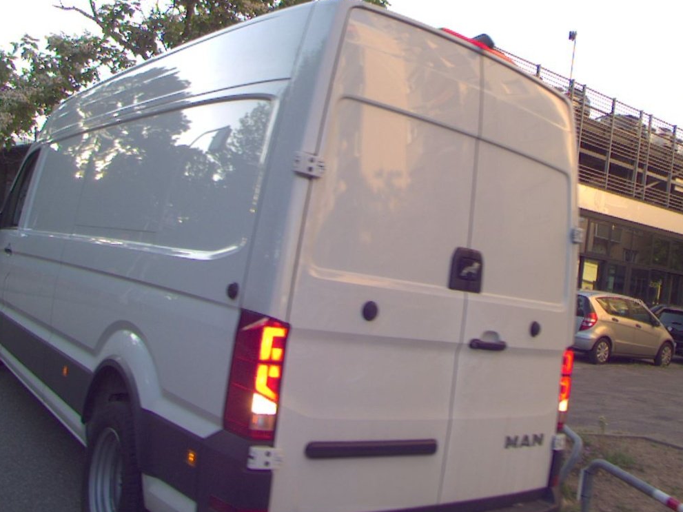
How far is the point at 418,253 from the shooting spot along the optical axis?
2759mm

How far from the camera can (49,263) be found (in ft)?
15.5

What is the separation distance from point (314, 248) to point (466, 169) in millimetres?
811

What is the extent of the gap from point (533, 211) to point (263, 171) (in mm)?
1344

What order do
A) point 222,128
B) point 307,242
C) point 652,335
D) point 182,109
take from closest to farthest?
point 307,242 → point 222,128 → point 182,109 → point 652,335

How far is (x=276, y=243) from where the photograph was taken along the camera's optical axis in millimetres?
2478

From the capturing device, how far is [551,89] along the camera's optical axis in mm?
3336

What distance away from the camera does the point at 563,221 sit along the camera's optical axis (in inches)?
133

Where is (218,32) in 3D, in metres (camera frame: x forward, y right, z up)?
(3.36, -0.60, 1.05)

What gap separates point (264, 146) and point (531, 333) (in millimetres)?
1485

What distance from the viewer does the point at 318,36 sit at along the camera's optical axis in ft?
8.57

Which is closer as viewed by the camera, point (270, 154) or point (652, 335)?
point (270, 154)

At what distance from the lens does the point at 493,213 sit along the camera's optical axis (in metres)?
3.00

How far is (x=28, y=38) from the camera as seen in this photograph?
54.8 ft

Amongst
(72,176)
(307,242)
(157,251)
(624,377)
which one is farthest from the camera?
(624,377)

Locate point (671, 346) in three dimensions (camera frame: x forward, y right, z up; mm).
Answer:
(16301, 8144, -2138)

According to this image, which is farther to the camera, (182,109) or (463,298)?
(182,109)

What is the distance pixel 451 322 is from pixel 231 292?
925 mm

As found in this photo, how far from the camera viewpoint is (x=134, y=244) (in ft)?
11.4

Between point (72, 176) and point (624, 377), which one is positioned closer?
point (72, 176)

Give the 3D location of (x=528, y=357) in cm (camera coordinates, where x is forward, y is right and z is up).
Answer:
(318, 89, -46)

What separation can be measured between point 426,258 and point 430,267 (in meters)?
0.04

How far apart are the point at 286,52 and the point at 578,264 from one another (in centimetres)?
181
